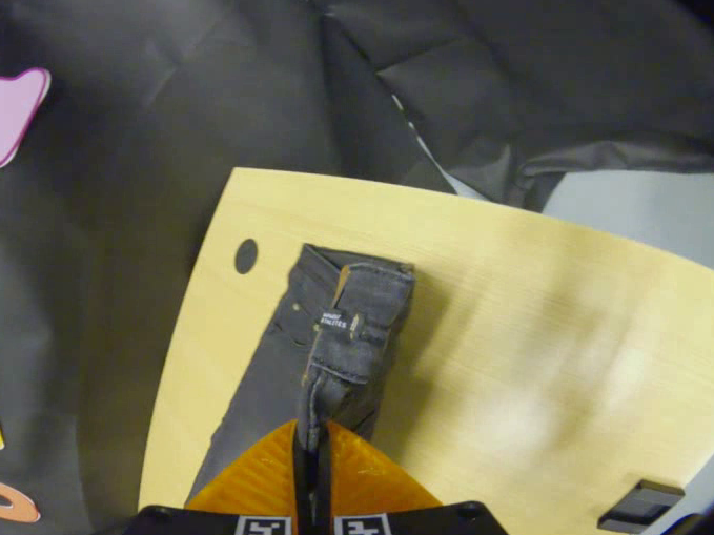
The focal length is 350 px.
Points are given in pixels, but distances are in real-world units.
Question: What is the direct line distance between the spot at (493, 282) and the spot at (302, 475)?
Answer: about 245 mm

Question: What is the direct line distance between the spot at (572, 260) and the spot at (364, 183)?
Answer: about 261 mm

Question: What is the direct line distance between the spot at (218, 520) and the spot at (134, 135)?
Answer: about 566 mm

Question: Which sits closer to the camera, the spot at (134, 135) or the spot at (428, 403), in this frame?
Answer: the spot at (428, 403)

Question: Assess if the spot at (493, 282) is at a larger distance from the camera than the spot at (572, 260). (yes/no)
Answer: yes

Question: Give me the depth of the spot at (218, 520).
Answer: about 54 mm

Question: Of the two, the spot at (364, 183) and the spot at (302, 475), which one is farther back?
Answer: the spot at (364, 183)

